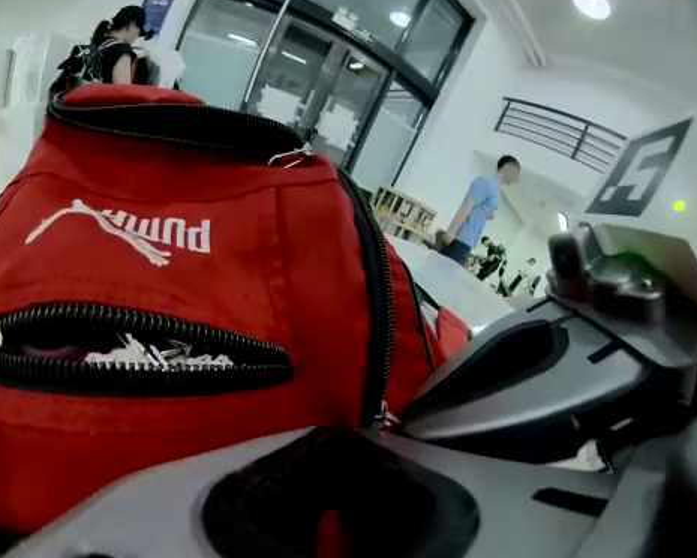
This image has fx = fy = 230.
Compute the depth of the surface at column 317, row 120 in camera coordinates. approximately 2.79 m
Need depth of the surface at column 457, row 321 from the camera. approximately 0.30 m
How far is the surface at column 342, row 144 from where the picture was taken? approximately 3.15 m
What's the camera's distance to the surface at column 450, row 122? approximately 3.32 m
Calculate the distance from the surface at column 457, row 321 to the surface at column 501, row 152. approximately 4.82 m
Are the camera and the surface at column 420, row 170 separated by more than 8 m? Write 1 for yes and 0 for no. 0
